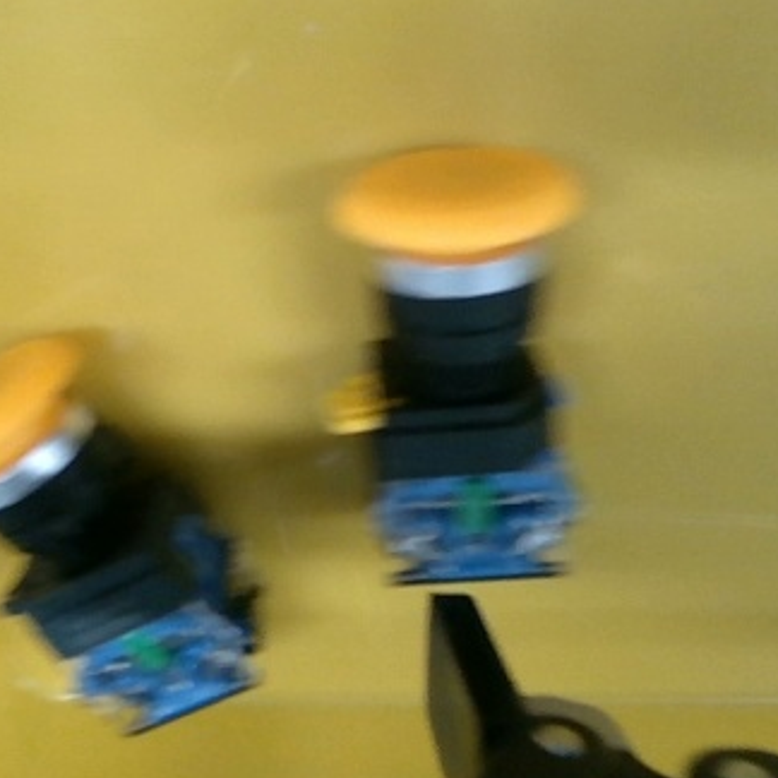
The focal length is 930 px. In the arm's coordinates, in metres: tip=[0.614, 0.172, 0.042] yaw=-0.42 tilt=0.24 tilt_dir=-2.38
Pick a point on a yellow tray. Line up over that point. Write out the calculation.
Yellow tray: pixel (30, 44)
Where the gripper would land: (224, 519)
Offset right in the image: about -0.036 m
Offset up in the image: about 0.097 m
Image right, in the arm's axes = (cos(yaw), sin(yaw)) = (cos(-0.42), sin(-0.42)) = (0.913, -0.408)
Image up, in the arm's axes = (-sin(yaw), cos(yaw)) = (0.408, 0.913)
Move = offset right * image right + offset up * image up = -0.036 * (0.913, -0.408) + 0.097 * (0.408, 0.913) = (0.007, 0.103) m
Target = tip + move = (0.614, 0.172) + (0.007, 0.103) = (0.621, 0.275) m
Length of the move = sqrt(0.007^2 + 0.103^2) = 0.103 m
Lined up to begin with (within 0.02 m)? 0.103 >= 0.02, so no
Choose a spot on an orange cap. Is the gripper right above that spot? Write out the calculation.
Orange cap: pixel (3, 409)
Where the gripper would land: (224, 519)
Offset right in the image: about -0.040 m
Offset up in the image: about 0.031 m
Image right, in the arm's axes = (cos(yaw), sin(yaw)) = (cos(-0.42), sin(-0.42)) = (0.913, -0.408)
Image up, in the arm's axes = (-sin(yaw), cos(yaw)) = (0.408, 0.913)
Move = offset right * image right + offset up * image up = -0.040 * (0.913, -0.408) + 0.031 * (0.408, 0.913) = (-0.024, 0.045) m
Target = tip + move = (0.614, 0.172) + (-0.024, 0.045) = (0.590, 0.217) m
Length of the move = sqrt((-0.024)^2 + 0.045^2) = 0.051 m
Lined up (within 0.02 m)? 0.051 >= 0.02, so no
